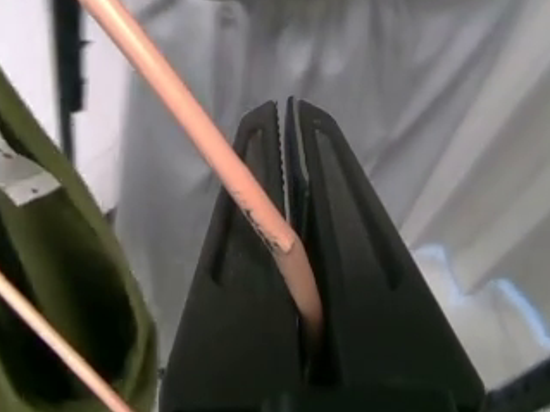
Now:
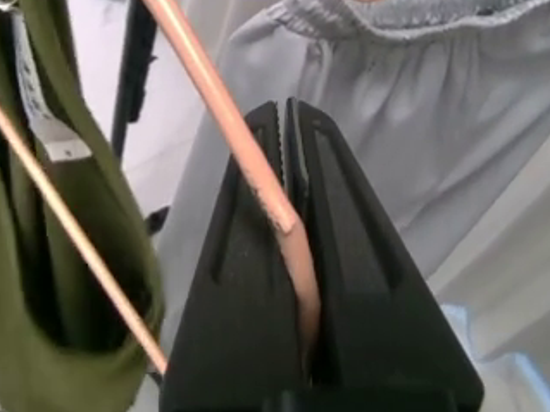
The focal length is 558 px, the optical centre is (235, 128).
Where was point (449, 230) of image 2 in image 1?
[405, 175]
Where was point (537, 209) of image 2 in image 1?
[498, 138]
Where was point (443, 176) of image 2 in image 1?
[390, 123]
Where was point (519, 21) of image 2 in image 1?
out of view
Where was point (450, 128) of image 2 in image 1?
[388, 73]
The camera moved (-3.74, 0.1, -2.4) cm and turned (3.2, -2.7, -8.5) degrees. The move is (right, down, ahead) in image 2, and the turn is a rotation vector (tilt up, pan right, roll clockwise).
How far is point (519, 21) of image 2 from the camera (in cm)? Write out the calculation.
Match in image 1: out of view, so can't triangulate
Estimated depth ~ 45.2 cm
